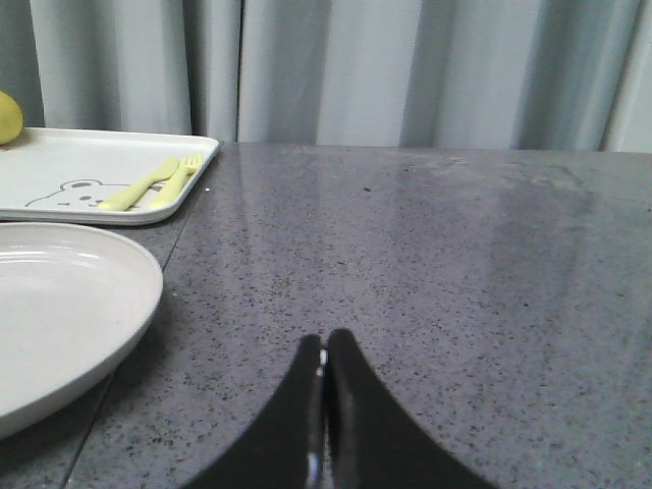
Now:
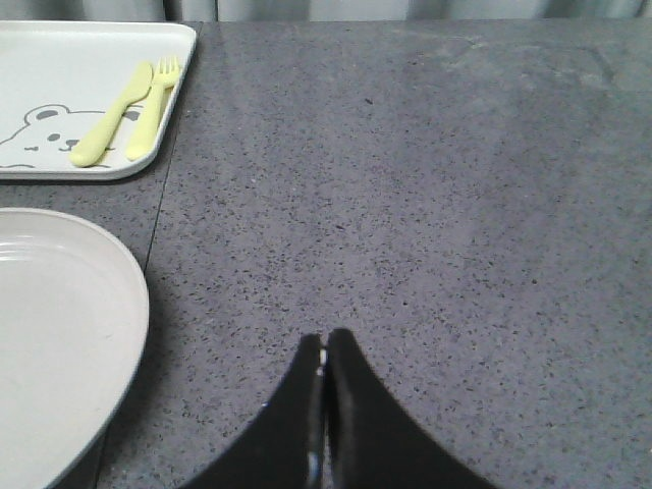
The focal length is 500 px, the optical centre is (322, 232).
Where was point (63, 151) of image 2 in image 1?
[92, 206]
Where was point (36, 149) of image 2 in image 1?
[68, 204]
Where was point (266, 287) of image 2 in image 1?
[271, 299]
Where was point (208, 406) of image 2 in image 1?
[209, 378]
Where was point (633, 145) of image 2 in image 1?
[607, 223]
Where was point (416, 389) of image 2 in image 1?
[416, 373]
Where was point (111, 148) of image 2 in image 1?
[135, 206]
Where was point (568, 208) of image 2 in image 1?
[553, 259]
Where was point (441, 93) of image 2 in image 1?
[431, 187]
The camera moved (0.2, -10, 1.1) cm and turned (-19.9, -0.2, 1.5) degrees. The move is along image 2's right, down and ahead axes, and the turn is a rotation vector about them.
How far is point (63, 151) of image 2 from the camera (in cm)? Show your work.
Match in image 1: (92, 206)
Lens distortion: small
Corrected for the turn = (92, 206) rotated by (19.9, 0.2, -1.5) degrees = (72, 28)
Shift in y = 28 - 151 = -123 px
Pixels from centre = 28 - 232 = -204 px
Depth = (focal length × move down - pixels from centre × move ahead) / shift = (500 × (-10) - (-204) × 1.1) / (-123) = (-5000 - (-224.4)) / (-123) = -4775.6 / (-123) = 38.8 cm
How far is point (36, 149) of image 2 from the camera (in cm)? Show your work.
Match in image 1: (68, 204)
Lens distortion: small
Corrected for the turn = (68, 204) rotated by (19.9, 0.2, -1.5) degrees = (46, 26)
Shift in y = 26 - 149 = -123 px
Pixels from centre = 26 - 232 = -206 px
Depth = (focal length × move down - pixels from centre × move ahead) / shift = (500 × (-10) - (-206) × 1.1) / (-123) = (-5000 - (-226.6)) / (-123) = -4773.4 / (-123) = 38.8 cm
